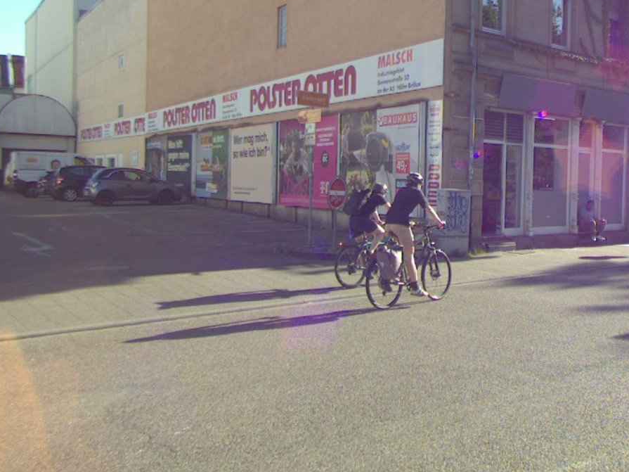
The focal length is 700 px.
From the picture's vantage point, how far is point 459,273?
488 inches

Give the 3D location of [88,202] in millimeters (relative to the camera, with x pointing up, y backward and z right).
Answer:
(1374, -29791, -9104)

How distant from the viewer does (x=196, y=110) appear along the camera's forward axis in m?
29.5

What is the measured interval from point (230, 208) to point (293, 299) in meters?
16.5

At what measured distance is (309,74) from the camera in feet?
67.4

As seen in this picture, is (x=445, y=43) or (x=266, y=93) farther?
(x=266, y=93)

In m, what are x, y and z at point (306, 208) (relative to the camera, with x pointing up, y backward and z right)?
(0.79, -21.03, -0.19)

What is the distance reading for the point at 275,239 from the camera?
16944 millimetres

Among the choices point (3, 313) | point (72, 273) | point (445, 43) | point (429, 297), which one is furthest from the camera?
point (445, 43)

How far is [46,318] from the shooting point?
28.4 ft

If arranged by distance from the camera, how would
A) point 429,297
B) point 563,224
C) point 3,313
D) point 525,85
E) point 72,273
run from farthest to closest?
point 563,224, point 525,85, point 72,273, point 429,297, point 3,313

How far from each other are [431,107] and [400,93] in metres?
1.31

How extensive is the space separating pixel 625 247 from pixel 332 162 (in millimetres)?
8103

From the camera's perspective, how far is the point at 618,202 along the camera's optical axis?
1954 centimetres

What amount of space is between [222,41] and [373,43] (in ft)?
35.4

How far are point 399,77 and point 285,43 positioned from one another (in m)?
6.54

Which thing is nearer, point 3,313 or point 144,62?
point 3,313

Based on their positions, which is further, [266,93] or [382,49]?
[266,93]

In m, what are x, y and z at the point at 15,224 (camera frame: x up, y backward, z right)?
(0.35, -19.94, -7.96)

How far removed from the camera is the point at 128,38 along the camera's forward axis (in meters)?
40.4

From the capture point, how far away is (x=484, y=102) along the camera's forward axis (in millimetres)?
15680

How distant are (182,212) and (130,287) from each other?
1414 cm

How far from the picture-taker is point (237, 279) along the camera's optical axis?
11.3 m
